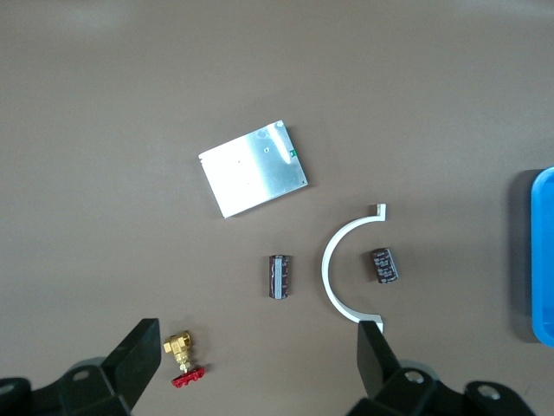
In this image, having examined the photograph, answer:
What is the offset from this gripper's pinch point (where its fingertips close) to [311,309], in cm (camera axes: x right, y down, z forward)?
(6.0, 9.1, 36.1)

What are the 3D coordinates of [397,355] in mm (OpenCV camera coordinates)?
(185, 226, 524)

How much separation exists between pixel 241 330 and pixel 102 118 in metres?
0.399

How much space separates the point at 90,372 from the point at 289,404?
1.661ft

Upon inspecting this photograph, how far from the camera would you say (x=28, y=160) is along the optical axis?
52.9 centimetres

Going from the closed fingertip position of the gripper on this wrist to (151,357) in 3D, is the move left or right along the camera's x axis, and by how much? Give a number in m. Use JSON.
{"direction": "left", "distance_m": 0.045}

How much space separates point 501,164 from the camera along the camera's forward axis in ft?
1.640

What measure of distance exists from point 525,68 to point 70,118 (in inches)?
27.33

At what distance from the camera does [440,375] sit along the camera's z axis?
523mm

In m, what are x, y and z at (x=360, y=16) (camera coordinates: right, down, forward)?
(0.120, -0.291, 0.496)

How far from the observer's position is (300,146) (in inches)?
20.11

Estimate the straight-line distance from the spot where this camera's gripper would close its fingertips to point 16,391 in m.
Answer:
0.095

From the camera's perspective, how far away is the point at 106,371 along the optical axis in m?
0.113

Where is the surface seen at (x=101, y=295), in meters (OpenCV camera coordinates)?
(-0.287, 0.134, 0.537)

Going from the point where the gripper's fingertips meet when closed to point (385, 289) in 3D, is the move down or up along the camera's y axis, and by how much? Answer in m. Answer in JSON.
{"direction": "down", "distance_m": 0.059}

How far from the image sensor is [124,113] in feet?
1.702

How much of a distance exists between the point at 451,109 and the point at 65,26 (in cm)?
60.4

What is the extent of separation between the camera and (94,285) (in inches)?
21.13

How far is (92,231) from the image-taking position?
53.2 cm

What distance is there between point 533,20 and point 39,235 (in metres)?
0.822

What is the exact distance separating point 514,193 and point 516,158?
53 mm

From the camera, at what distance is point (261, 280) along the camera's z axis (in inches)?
20.71
